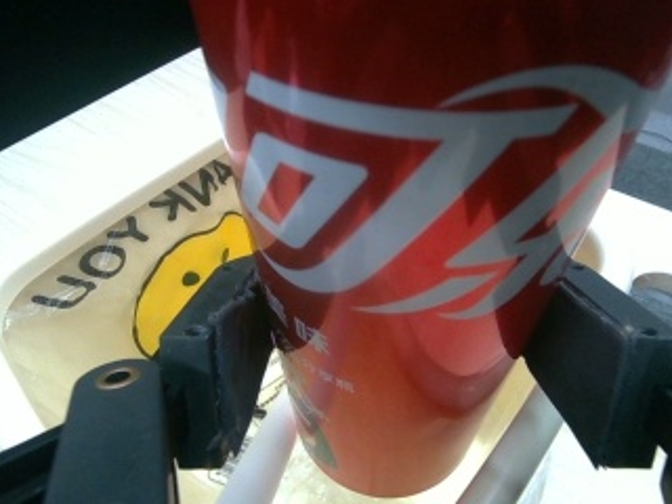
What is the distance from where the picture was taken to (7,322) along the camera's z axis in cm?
14.5

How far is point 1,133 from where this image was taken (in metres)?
0.700

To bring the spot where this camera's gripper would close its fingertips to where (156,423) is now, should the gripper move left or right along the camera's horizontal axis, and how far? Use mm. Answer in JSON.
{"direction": "left", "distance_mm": 35}

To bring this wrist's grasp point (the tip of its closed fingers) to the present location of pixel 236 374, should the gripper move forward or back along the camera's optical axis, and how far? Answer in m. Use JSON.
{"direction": "back", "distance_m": 0.034}

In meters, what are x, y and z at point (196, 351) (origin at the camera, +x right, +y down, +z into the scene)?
(-0.020, 0.015, 0.068)

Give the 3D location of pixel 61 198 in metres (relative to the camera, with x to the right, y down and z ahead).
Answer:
(-0.233, -0.046, 0.397)

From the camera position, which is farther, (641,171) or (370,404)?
(641,171)

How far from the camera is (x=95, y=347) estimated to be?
0.181m

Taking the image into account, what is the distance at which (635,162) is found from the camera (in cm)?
127.4

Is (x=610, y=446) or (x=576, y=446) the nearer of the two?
(x=610, y=446)

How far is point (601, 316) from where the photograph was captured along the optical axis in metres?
0.070

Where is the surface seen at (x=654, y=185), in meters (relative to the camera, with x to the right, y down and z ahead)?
(0.875, -0.182, 1.212)

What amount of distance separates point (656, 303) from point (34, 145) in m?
0.544

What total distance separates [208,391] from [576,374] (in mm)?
60

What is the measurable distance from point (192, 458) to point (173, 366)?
16 mm

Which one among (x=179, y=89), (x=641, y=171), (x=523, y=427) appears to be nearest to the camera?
(x=523, y=427)

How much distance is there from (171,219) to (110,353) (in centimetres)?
6.0

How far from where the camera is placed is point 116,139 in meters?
0.445

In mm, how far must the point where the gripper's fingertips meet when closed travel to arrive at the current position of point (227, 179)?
111

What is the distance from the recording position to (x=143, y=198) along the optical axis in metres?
0.173

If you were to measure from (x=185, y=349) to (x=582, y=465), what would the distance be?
0.772 ft

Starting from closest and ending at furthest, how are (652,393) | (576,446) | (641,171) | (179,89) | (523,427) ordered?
(652,393), (523,427), (576,446), (179,89), (641,171)

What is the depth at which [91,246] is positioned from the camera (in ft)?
0.541

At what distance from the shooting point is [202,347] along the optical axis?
0.222 feet

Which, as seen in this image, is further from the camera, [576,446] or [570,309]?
[576,446]

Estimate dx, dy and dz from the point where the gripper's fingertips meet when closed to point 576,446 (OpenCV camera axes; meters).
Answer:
(0.112, 0.095, 0.119)

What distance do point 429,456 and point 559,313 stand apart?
38 millimetres
